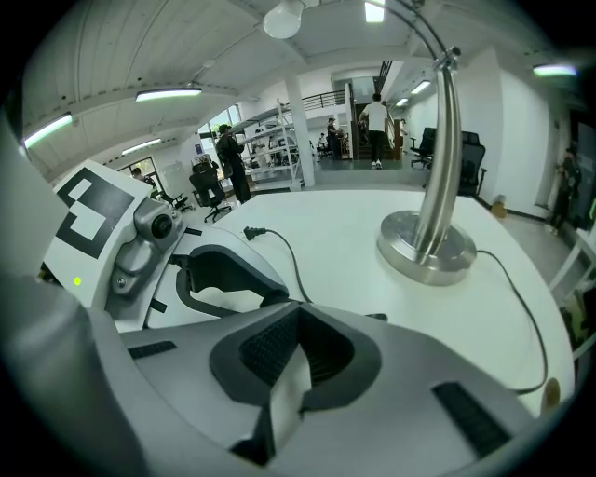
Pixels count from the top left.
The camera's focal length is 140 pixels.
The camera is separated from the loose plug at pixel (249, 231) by 27.6 centimetres.
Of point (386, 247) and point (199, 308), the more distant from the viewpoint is point (386, 247).
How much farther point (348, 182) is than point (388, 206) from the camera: 297.7 centimetres.
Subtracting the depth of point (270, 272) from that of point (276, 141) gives 269.5 centimetres.
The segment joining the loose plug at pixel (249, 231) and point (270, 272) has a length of 17.1 centimetres.
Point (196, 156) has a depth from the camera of 497.2 centimetres.
